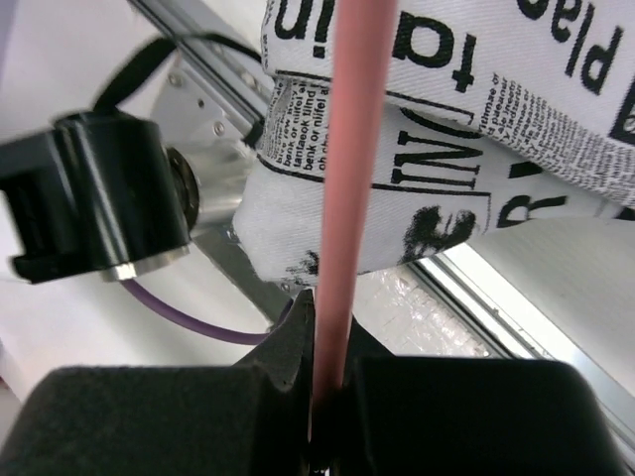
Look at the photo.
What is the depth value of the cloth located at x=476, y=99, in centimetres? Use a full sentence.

The depth of the cloth located at x=476, y=99 is 10.0 cm.

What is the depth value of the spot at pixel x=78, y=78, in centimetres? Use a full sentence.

The depth of the spot at pixel x=78, y=78 is 37.7 cm.

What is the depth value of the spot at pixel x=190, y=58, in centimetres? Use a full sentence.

The depth of the spot at pixel x=190, y=58 is 30.7 cm.

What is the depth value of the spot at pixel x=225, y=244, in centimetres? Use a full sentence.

The depth of the spot at pixel x=225, y=244 is 34.4 cm.

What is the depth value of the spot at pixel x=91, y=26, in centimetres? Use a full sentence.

The depth of the spot at pixel x=91, y=26 is 35.4 cm.

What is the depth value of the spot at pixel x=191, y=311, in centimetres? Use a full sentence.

The depth of the spot at pixel x=191, y=311 is 37.9 cm.

